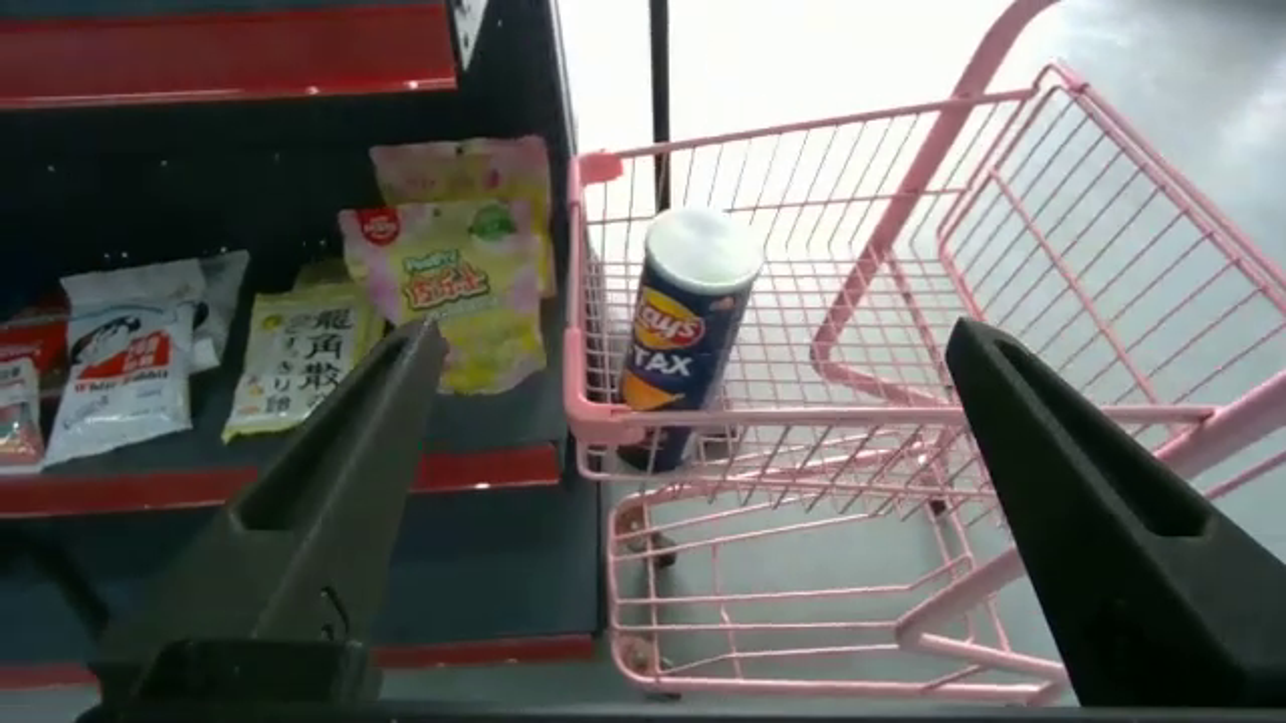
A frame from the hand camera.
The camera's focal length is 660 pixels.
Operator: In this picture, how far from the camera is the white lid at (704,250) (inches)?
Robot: About 14.6 in
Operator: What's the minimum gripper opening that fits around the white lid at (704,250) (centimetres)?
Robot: About 6.5 cm
